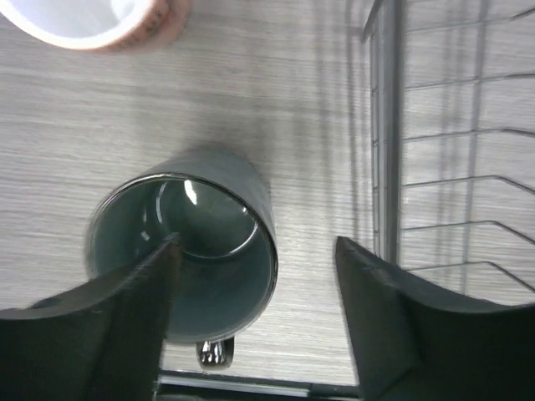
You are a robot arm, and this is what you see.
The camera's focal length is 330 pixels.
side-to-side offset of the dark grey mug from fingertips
Approximately 3.9 cm left.
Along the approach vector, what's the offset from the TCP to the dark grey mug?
7.0 cm from the fingertips.
